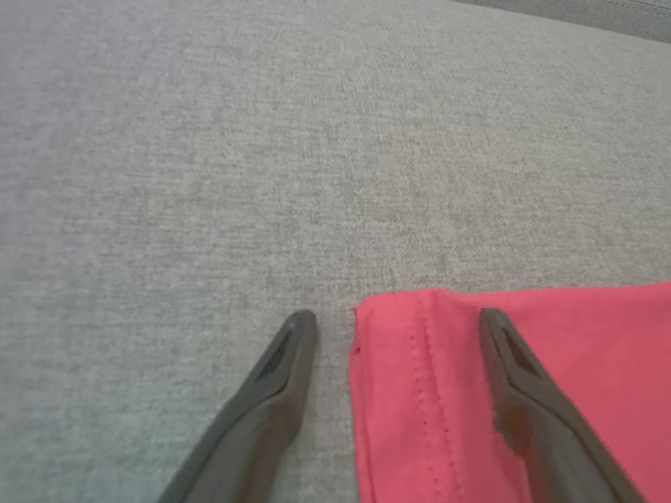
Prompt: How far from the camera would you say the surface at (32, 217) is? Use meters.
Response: around 0.11 m

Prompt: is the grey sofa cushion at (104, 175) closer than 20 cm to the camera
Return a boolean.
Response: true

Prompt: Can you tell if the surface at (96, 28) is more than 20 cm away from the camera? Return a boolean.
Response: false

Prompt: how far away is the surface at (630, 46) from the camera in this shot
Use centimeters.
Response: around 20 cm

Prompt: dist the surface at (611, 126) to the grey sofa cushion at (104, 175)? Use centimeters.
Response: around 17 cm

